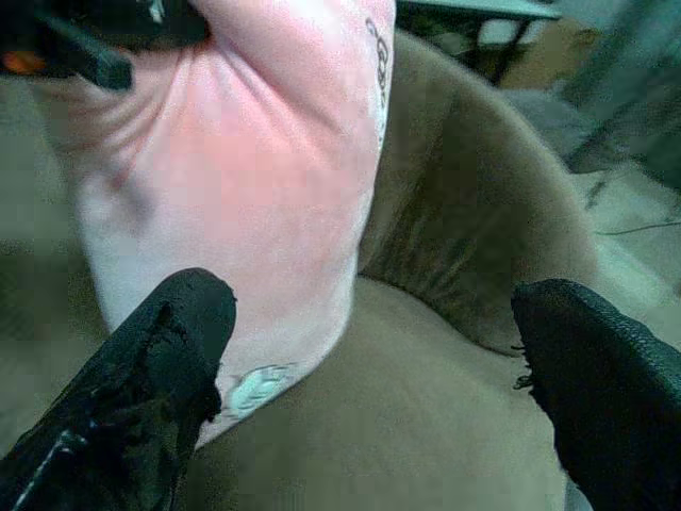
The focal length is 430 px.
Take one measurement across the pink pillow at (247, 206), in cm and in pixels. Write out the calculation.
Real size ≈ 22.0 cm
Opposite edges: (89, 255), (376, 167)
Size in the image = √((376 - 89)² + (255 - 167)²) = 300 px
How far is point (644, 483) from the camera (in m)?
0.066
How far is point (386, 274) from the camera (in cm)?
75.1
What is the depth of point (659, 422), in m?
0.064
